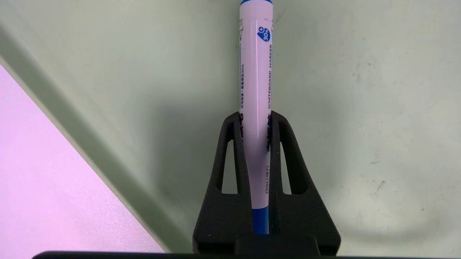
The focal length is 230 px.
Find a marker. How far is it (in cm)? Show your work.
Pixel: (256, 89)
Edges: (241, 117), (270, 117)
Apparent span = 270 - 241 = 29 px
Real span ≈ 1.3 cm
Depth = focal length · real span / apparent span = 230 · 1.3 / 29 = 10.3 cm
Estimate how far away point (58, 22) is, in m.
0.12
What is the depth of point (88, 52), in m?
0.12
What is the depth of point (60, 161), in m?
0.13
